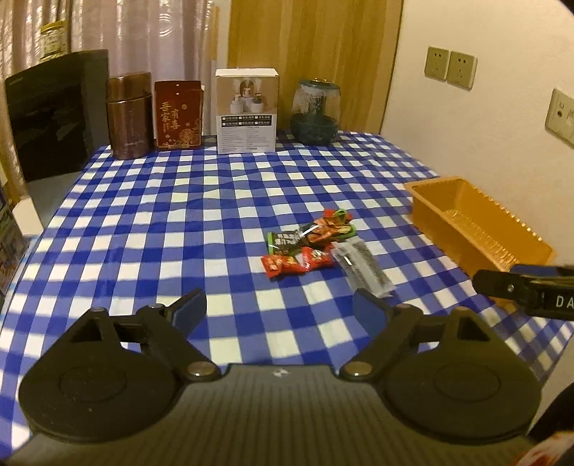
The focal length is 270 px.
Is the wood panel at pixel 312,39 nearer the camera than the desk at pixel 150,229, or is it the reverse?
desk

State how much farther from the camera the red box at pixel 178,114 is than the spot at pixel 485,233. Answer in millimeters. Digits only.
115

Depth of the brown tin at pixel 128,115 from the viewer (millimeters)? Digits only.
477

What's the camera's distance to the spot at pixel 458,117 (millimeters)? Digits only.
508

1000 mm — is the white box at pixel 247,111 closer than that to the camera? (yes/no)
Yes

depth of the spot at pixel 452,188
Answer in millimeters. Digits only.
448

